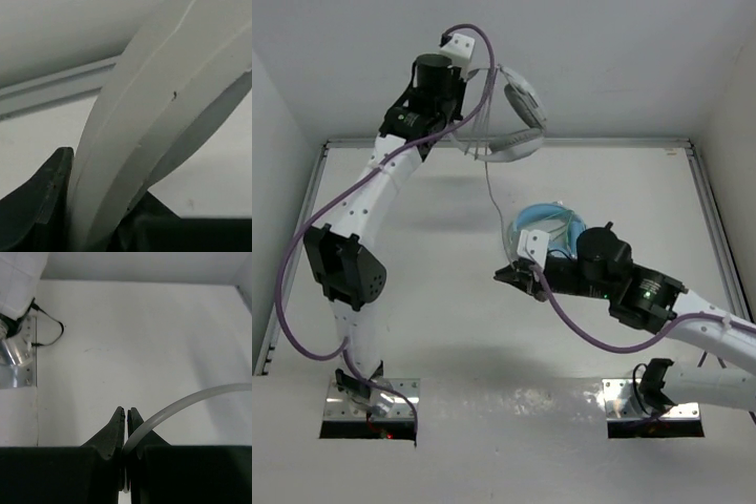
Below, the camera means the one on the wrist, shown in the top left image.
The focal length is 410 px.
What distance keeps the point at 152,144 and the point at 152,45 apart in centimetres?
2.2

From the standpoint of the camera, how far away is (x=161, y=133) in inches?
2.93

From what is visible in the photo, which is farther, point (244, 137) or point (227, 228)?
point (244, 137)

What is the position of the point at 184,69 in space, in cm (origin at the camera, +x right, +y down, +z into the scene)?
(1.0, -1.0, 7.3)

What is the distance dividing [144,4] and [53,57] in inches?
5.83

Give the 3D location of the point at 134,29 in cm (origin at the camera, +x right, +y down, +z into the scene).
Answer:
(1.1, -12.9, 54.1)

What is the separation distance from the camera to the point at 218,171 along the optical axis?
47.6 cm

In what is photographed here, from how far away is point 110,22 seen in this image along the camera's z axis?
1.695ft

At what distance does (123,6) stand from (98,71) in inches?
4.01

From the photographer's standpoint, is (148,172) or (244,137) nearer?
(148,172)

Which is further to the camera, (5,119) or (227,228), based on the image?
(5,119)

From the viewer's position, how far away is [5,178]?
20.19 inches

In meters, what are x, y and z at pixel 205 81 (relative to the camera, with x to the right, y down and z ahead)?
(0.014, -0.008, 0.071)

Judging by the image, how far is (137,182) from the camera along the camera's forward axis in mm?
78

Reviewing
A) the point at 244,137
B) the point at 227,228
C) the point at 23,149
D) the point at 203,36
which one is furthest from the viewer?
the point at 23,149

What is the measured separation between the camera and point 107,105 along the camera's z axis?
0.09 m

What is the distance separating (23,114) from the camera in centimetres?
54.1

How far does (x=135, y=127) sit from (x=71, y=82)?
0.49 m

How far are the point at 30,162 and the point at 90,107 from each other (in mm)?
104

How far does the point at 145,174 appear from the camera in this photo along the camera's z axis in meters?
0.08

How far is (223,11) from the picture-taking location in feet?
0.24

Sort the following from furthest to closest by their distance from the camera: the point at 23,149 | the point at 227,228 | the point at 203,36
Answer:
1. the point at 23,149
2. the point at 203,36
3. the point at 227,228

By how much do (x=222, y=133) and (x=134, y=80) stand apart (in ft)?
1.38
